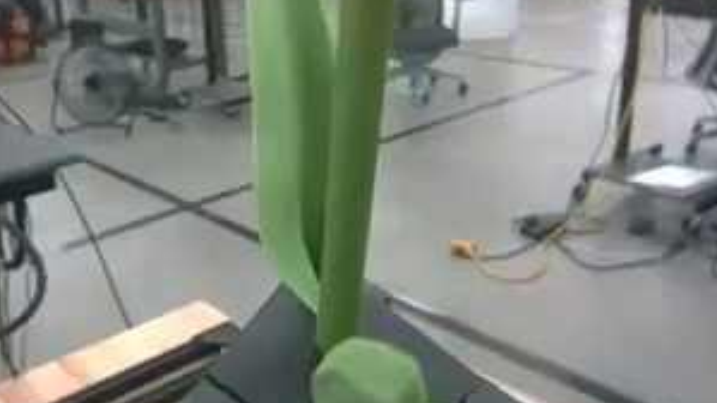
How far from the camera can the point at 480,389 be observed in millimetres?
75

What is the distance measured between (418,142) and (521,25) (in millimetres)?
2215

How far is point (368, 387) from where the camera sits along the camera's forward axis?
2.92 inches

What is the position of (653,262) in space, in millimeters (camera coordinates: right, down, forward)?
(1095, 227, 3140)

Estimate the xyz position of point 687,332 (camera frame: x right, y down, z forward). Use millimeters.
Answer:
(1041, 418, 2699)

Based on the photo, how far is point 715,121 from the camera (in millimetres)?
3769

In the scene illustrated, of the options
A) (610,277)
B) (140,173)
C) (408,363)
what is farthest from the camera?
(140,173)

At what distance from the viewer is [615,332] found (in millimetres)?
2698

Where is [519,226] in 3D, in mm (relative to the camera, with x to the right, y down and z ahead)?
(661, 103, 3434)

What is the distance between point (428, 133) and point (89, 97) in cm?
215.8

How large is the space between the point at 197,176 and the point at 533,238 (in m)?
1.670

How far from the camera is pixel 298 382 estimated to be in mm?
76

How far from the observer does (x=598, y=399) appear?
2361 mm

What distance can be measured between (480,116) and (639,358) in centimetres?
250.2

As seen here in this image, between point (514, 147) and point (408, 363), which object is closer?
point (408, 363)

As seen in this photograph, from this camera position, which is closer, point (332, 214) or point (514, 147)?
point (332, 214)

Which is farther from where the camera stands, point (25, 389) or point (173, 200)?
point (173, 200)

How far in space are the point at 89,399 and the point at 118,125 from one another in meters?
4.161

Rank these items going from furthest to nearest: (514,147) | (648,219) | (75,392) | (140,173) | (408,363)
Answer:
(514,147), (140,173), (648,219), (75,392), (408,363)

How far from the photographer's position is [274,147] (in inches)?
3.97

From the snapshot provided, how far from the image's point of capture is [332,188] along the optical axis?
9.2 centimetres

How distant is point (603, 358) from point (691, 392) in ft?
0.839

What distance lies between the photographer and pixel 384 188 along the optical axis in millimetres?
3870
